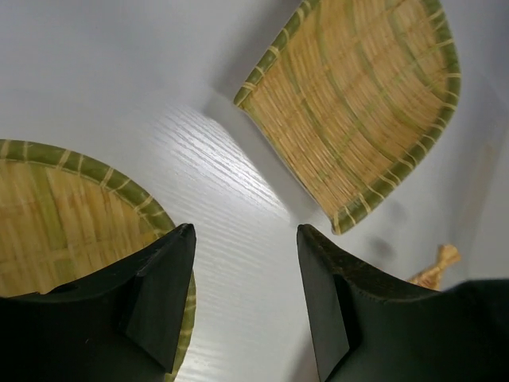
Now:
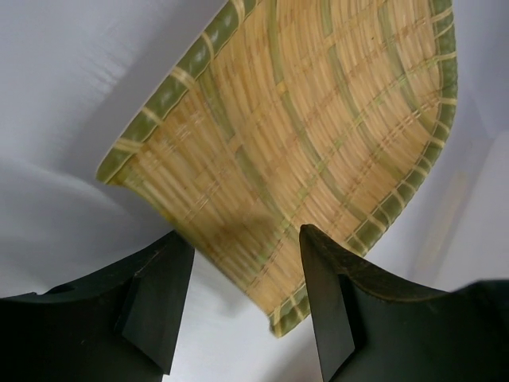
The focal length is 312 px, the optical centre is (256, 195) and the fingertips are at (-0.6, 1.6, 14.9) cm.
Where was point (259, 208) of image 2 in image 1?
[318, 141]
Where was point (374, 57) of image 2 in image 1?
[389, 49]
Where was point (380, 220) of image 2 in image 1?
[408, 160]
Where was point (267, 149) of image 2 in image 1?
[320, 105]
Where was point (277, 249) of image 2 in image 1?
[332, 171]
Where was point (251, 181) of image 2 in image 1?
[312, 122]
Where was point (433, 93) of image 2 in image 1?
[440, 71]
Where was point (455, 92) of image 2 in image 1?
[457, 68]
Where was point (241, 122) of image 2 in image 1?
[303, 84]
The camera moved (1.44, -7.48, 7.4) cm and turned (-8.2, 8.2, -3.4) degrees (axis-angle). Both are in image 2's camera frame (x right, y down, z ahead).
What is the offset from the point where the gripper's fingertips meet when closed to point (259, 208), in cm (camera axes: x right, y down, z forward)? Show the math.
Same point in image 1: (318, 141)
Lens distortion: small
Without the rotation = (318, 141) rotated by (8.2, -8.2, 3.4) degrees = (278, 98)
Parallax in y = 98 - 208 = -110 px
Pixels from centre = 98 - 195 = -97 px
Depth = (focal length * move down - pixels from centre * move ahead) / parallax = (312 * (-7.48) - (-97) * 7.4) / (-110) = (-2333.76 - (-717.8)) / (-110) = -1615.96 / (-110) = 14.7 cm
Right of the camera = (x - centre x) * depth / focal length = (259 - 256) * 14.7 / 312 = 0.1 cm
Down from the camera = (y - centre y) * depth / focal length = (208 - 195) * 14.7 / 312 = 0.6 cm
From the fingertips = (right, down, depth) - fingertips = (0.1, 0.6, 14.7) - (-0.6, 1.6, 14.9) = (0.7, -1.0, -0.2) cm
Would closing now pinch that exact spot? maybe
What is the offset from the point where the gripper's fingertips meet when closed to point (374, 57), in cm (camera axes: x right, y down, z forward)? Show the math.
Same point in image 1: (389, 49)
Lens distortion: small
Without the rotation = (389, 49) rotated by (8.2, -8.2, 3.4) degrees = (357, 7)
Parallax in y = 7 - 57 = -50 px
Pixels from centre = 7 - 195 = -188 px
Depth = (focal length * move down - pixels from centre * move ahead) / parallax = (312 * (-7.48) - (-188) * 7.4) / (-50) = (-2333.76 - (-1391.2)) / (-50) = -942.56 / (-50) = 18.9 cm
Right of the camera = (x - centre x) * depth / focal length = (374 - 256) * 18.9 / 312 = 7.1 cm
Down from the camera = (y - centre y) * depth / focal length = (57 - 195) * 18.9 / 312 = -8.4 cm
From the fingertips = (right, down, depth) - fingertips = (7.1, -8.4, 18.9) - (-0.6, 1.6, 14.9) = (7.7, -10.0, 4.0) cm
Would closing now pinch that exact spot? no
